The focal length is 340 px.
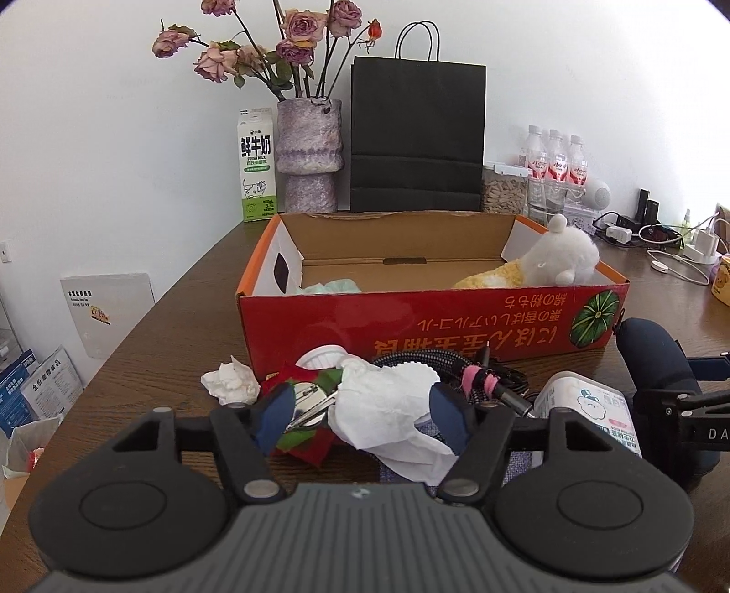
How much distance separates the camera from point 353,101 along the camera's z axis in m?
0.546

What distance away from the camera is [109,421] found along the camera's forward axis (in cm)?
19.1

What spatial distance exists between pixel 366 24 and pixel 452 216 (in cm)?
50.2

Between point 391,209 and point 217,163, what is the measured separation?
0.419 metres

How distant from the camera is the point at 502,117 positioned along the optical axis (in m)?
0.638

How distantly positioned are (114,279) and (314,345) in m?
0.929

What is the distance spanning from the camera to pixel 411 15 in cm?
52.8

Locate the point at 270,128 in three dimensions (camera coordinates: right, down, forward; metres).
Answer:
(-0.179, -0.343, 0.583)

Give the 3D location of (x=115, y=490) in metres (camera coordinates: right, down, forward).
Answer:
(-0.049, 0.037, 0.047)

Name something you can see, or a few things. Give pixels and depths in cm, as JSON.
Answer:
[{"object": "white tissue", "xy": [383, 411], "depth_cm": 16.0}, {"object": "red box", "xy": [411, 319], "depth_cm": 22.5}, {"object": "bench", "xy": [174, 347], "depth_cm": 27.7}]

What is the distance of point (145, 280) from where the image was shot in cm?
82.8

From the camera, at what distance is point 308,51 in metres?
0.435

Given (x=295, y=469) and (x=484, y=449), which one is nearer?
(x=484, y=449)

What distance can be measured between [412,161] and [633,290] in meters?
0.448

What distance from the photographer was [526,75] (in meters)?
0.582

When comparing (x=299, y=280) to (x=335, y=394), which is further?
(x=299, y=280)

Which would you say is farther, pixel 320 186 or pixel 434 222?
pixel 320 186

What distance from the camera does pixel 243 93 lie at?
614 millimetres
